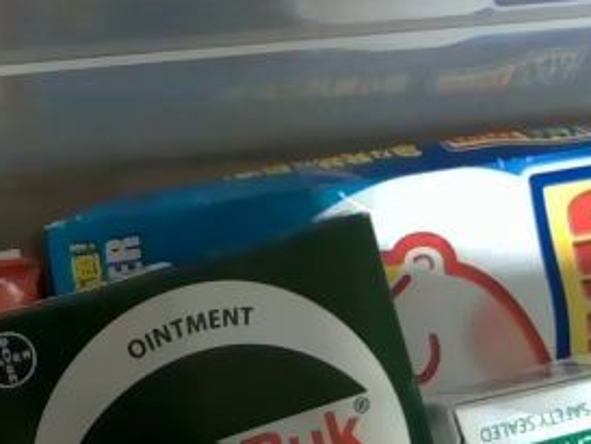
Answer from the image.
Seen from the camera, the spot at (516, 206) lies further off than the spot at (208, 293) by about 4.8 cm.
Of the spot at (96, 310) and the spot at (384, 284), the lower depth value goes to the spot at (96, 310).
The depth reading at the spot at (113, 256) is 12.0 cm.
